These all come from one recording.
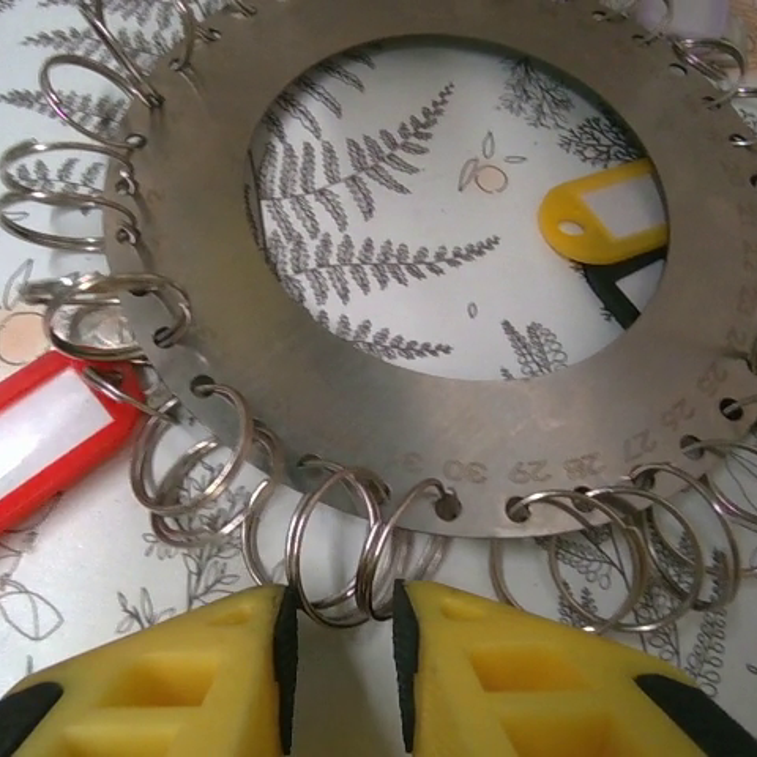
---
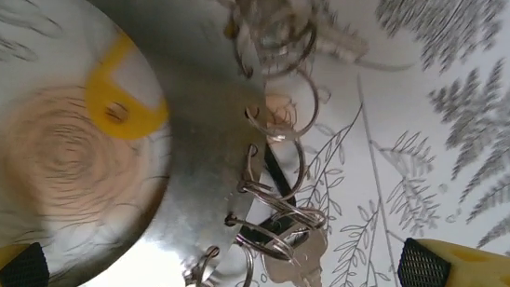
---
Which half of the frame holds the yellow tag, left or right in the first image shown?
right

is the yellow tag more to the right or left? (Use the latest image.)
left

